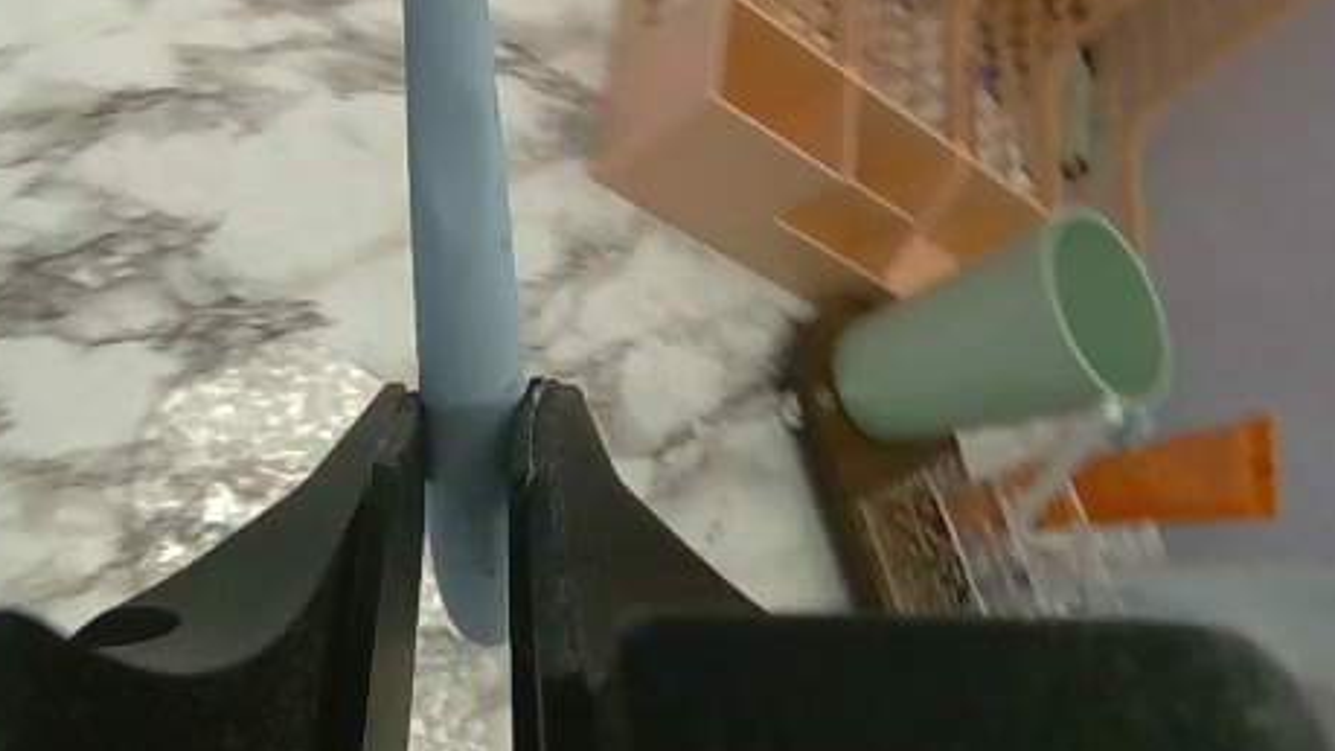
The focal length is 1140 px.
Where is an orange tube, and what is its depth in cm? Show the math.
Pixel: (1179, 473)
Endpoints: (1174, 435), (1178, 522)
Span in the image = sqrt((1178 - 1174)^2 + (522 - 435)^2) = 87 px
Actual span: about 3.7 cm
Depth = focal length * actual span / span in the image = 1140 * 3.7 / 87 = 48.5 cm
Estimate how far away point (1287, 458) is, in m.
0.710
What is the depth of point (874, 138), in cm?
57.0
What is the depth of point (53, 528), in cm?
36.0
